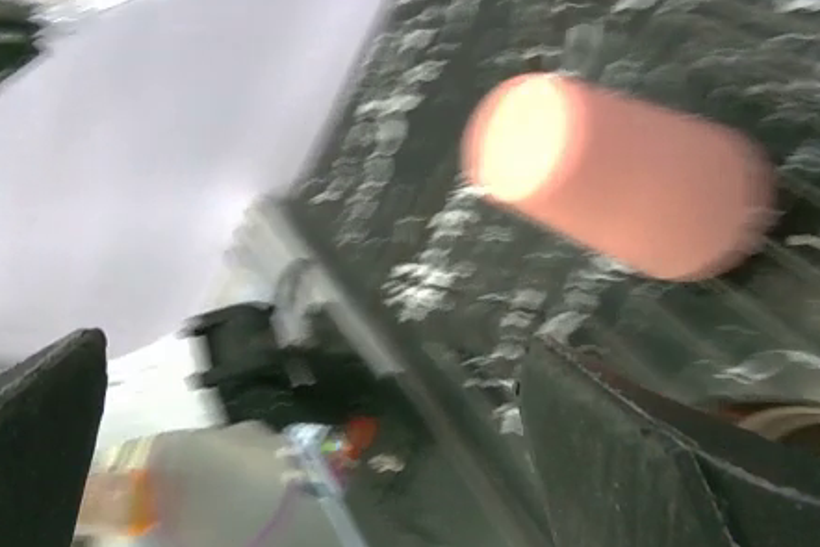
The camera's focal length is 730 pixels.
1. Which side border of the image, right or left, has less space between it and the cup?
Right.
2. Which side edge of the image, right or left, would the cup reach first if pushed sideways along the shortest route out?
Right.
